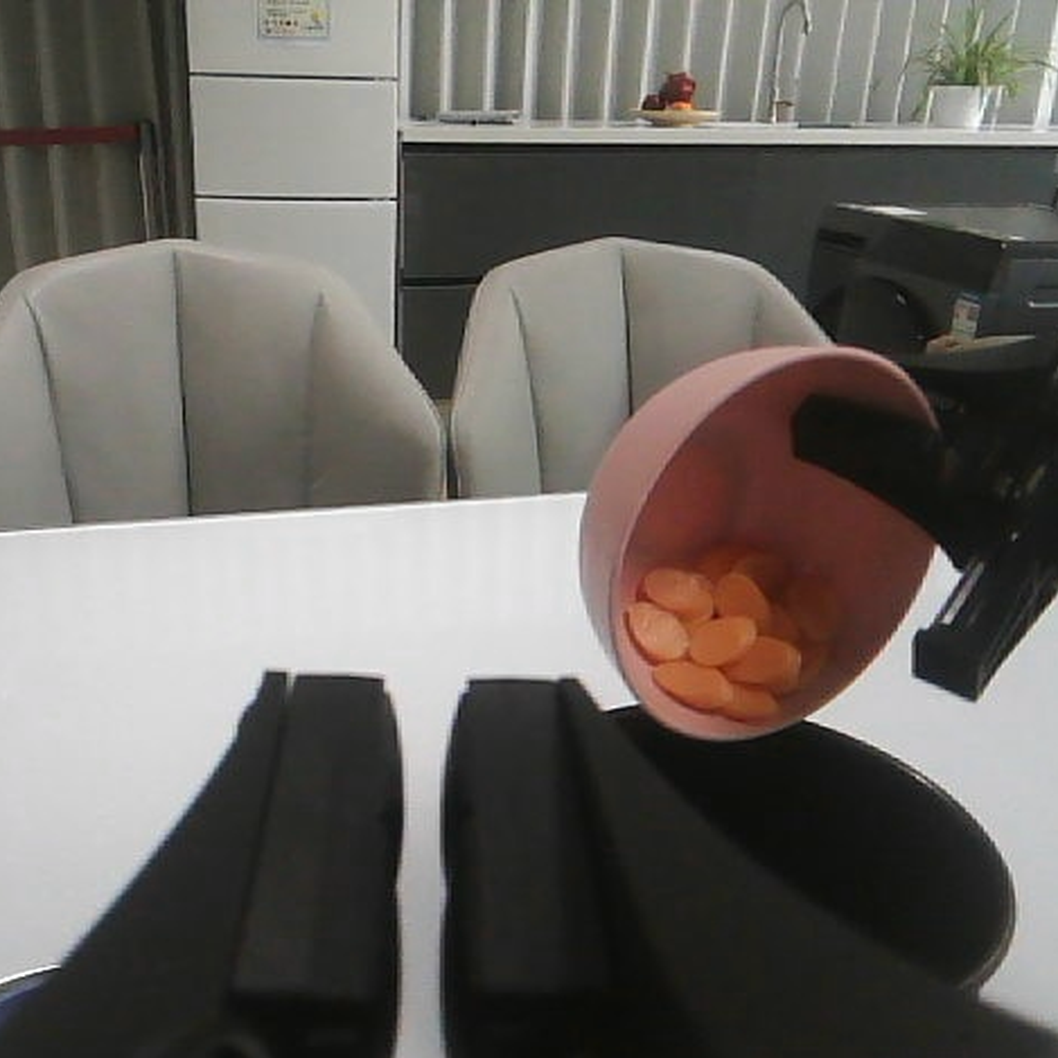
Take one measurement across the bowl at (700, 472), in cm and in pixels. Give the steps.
True span ≈ 12.7 cm
Edges: (753, 737), (760, 349)
Apparent span = √((760 - 753)² + (737 - 349)²) = 388 px
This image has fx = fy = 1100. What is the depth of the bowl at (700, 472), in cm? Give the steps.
Distance = focal length × true span / apparent span = 1100 × 12.7 / 388 = 36.0 cm
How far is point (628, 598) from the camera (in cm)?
37.6
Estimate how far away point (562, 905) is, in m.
0.086
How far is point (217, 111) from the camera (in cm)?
300.0
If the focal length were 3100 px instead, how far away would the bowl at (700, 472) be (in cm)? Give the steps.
Distance = focal length × true span / apparent span = 3100 × 12.7 / 388 = 101.5 cm
